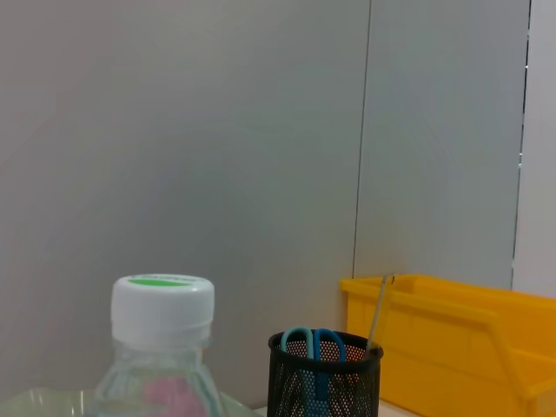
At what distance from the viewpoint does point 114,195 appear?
427 millimetres

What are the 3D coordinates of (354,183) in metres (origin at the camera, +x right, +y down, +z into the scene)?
(0.096, -0.032, 0.612)

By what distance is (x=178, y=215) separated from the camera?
0.46 metres

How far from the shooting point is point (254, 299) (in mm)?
521

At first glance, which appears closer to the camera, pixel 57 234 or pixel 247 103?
pixel 57 234

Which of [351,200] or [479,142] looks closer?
[351,200]

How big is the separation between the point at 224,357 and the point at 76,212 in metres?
0.20

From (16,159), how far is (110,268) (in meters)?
0.11

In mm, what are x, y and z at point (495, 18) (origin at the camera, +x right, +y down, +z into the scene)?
(338, -291, 808)

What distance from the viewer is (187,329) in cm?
15.2

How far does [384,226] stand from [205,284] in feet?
1.70

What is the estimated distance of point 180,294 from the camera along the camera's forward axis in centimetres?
15.0

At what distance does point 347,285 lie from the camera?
58.9 cm

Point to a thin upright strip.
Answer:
[380,311]

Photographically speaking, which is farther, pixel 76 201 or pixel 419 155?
pixel 419 155

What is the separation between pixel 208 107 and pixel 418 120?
32.6 centimetres

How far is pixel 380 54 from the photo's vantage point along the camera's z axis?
2.079 feet

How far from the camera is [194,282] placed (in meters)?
0.16
